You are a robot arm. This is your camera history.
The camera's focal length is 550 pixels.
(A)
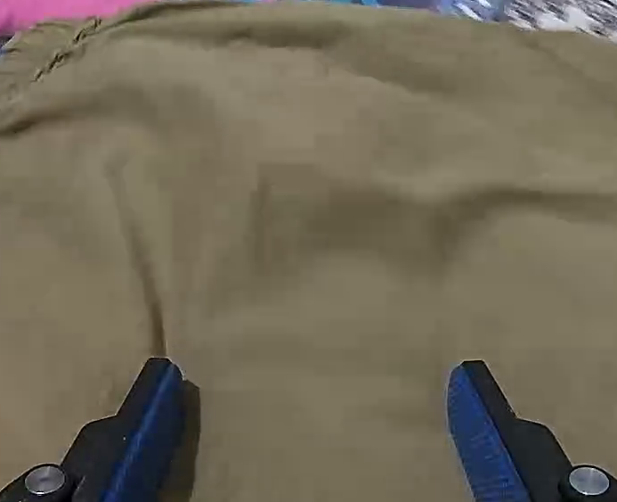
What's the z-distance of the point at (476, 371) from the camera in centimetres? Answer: 10.6 cm or so.
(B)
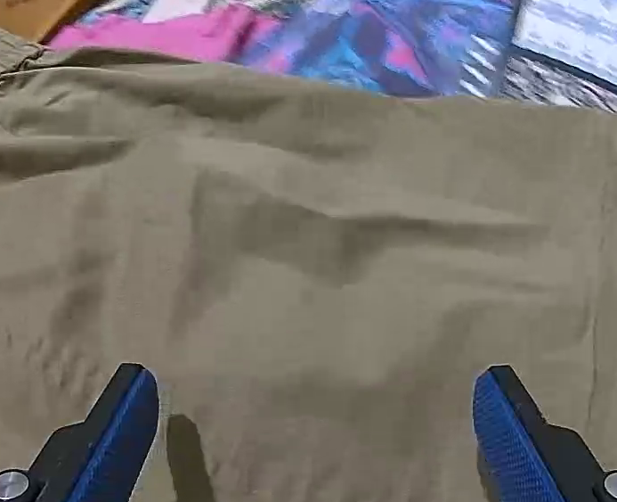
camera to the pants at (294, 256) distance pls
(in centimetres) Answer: 13.9 cm from the camera.
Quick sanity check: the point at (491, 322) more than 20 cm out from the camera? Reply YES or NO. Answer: NO
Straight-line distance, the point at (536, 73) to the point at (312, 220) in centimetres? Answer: Somewhere around 21.5 cm.
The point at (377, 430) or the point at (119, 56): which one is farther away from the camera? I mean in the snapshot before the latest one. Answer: I'd go with the point at (119, 56).
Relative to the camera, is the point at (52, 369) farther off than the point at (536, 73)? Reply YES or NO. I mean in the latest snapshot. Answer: NO
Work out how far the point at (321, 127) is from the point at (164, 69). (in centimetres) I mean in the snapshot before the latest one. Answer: About 6.8 cm apart.
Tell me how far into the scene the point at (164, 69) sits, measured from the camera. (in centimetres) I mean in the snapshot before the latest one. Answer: 19.0 cm, roughly.
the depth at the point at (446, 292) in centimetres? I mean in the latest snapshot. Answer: The camera is 13.3 cm from the point at (446, 292).
